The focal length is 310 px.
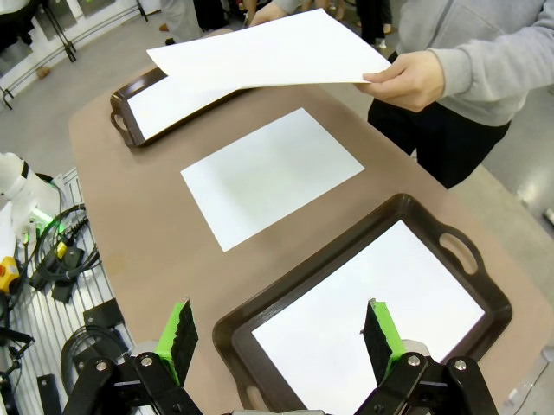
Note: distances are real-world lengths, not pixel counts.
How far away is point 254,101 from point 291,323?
492 millimetres

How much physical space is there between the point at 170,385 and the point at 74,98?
10.236ft

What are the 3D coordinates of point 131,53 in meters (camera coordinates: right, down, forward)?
(-1.446, -1.588, 2.555)

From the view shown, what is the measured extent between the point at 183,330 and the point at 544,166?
7.537ft

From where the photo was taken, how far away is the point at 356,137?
1.959 ft

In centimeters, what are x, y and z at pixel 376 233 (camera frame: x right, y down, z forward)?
(15.9, 3.1, 48.4)

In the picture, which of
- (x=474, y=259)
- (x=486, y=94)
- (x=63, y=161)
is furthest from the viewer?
(x=63, y=161)

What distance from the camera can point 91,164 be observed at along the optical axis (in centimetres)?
65.9

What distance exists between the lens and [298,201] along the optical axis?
1.780ft

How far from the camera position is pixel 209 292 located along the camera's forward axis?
0.48 meters

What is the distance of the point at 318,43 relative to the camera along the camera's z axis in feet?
1.31

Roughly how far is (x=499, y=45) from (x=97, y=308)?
0.94m

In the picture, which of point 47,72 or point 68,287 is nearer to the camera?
point 68,287

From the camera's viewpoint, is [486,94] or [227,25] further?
[227,25]

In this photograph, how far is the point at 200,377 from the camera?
414 millimetres

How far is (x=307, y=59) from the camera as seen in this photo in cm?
37.9

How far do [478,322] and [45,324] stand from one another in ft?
3.10

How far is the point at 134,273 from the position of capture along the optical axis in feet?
1.67

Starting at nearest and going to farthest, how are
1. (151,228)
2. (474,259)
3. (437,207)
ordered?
(474,259)
(437,207)
(151,228)

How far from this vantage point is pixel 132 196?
1.949 ft

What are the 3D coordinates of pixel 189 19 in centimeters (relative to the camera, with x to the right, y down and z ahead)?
(-65.0, -142.7, 191.2)

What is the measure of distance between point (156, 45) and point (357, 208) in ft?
9.50

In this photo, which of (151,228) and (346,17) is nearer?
(151,228)
